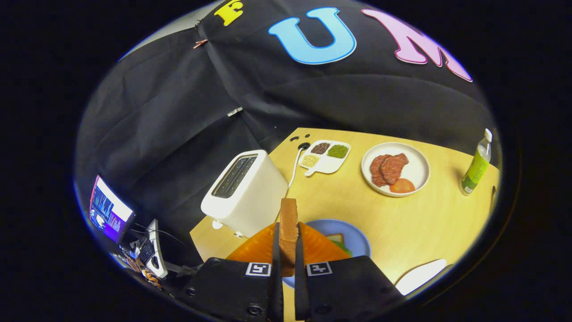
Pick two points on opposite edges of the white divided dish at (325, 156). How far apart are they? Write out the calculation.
Physical size ~ 16.6 cm
Edges: (299, 160), (347, 154)
Apparent size = sqrt((347 - 299)**2 + (160 - 154)**2) = 48 px
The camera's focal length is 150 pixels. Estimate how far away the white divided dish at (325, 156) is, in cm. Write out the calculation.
Distance from the camera = focal length * physical size / apparent size = 150 * 16.6 / 48 = 51.9 cm
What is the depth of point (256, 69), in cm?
58.9
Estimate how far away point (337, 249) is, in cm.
8.4
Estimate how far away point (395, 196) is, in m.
0.275
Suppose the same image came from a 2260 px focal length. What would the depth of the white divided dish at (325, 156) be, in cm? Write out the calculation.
Distance from the camera = focal length * physical size / apparent size = 2260 * 16.6 / 48 = 781.6 cm
